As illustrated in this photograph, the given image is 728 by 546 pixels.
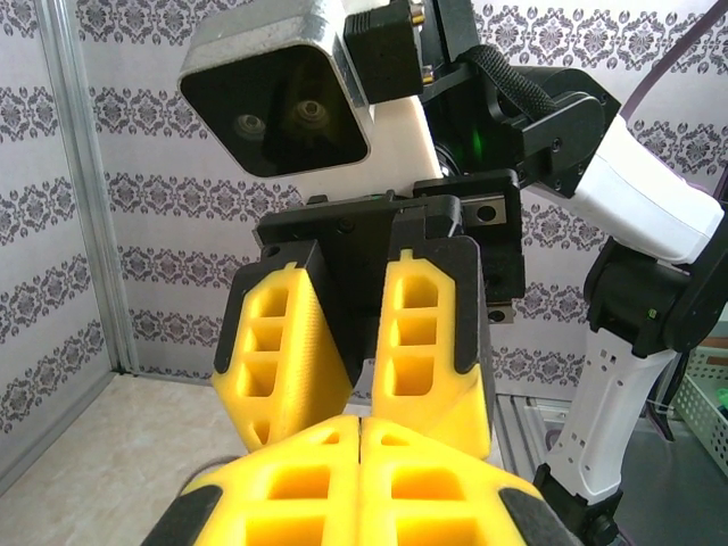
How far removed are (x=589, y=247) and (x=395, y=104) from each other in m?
0.688

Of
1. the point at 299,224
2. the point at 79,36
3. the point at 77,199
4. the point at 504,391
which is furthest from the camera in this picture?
the point at 504,391

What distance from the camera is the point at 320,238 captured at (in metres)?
0.156

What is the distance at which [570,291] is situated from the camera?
29.55 inches

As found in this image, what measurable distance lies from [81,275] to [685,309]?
866mm

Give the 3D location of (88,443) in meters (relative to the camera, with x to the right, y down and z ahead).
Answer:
(-0.421, 0.261, 0.695)

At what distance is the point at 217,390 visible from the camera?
4.83 inches

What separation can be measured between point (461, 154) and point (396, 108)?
0.101 m

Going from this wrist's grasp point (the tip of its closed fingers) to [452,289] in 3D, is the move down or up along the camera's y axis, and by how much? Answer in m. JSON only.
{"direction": "up", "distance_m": 0.031}

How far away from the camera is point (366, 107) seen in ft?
0.411

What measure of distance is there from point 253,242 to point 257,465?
0.734 m

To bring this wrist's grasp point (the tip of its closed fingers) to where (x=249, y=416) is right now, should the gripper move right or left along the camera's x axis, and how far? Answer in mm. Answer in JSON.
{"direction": "left", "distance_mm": 28}

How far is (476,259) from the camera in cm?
11.9

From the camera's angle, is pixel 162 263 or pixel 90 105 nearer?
pixel 90 105

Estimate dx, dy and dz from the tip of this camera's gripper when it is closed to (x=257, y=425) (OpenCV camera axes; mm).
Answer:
(-26, 4, 21)

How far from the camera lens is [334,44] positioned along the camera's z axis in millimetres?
106

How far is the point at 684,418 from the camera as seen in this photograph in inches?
30.86

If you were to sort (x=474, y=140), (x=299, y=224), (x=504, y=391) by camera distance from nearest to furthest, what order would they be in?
(x=299, y=224), (x=474, y=140), (x=504, y=391)

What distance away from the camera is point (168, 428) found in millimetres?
734

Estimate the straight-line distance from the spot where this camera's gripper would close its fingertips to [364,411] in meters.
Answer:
0.729

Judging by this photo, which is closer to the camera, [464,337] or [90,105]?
[464,337]

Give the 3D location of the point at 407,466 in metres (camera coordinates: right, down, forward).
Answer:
(0.008, 0.031, 0.072)

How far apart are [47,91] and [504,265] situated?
30.66 inches

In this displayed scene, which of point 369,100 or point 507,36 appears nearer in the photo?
point 369,100

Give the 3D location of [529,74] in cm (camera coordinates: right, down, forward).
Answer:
(8.9, -10.4, 22.7)

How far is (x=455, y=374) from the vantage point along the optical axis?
10.3 centimetres

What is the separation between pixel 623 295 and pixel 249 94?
38.5 centimetres
